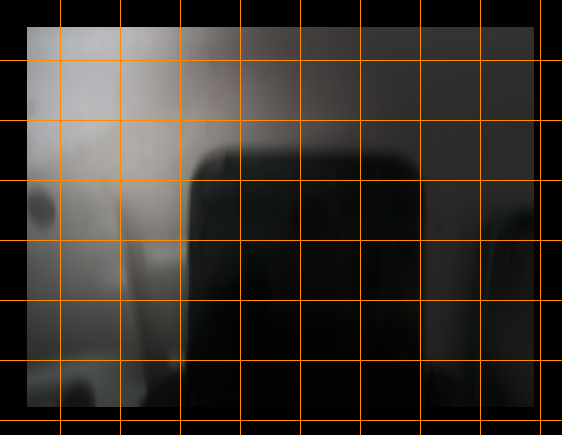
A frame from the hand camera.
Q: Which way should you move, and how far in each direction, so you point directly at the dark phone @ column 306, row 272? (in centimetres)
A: Left 0.0 cm, up 3.4 cm.
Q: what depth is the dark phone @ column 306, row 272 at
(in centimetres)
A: 8.6 cm.
